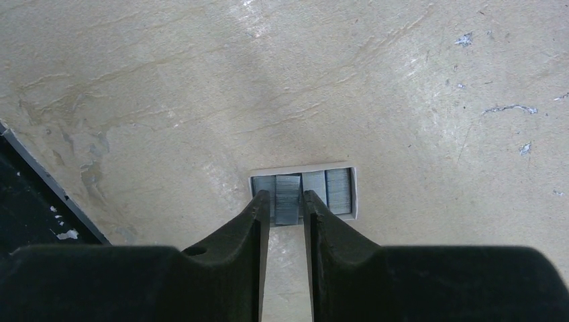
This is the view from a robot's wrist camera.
Q1. Depth to point [432, 58], please. (Unit: centimetres) Number only.
A1. 14.9

Q2. What is the depth value of point [370, 20] in centimetres? Number only.
A2. 14.4

Q3. If you stretched a string from point [60, 186] straight to point [72, 180], how long would it be in centimetres? Number only.
A3. 0.8

Q4. how far away is point [64, 205] from the camera in this shot
(Unit: centimetres) Number only.
A4. 16.3

Q5. Point [288, 25] is how far from point [370, 20] in centimetres? Number only.
A5. 4.1

Q6. How far from the camera would you say point [288, 25] is in centimetres? Number only.
A6. 14.3

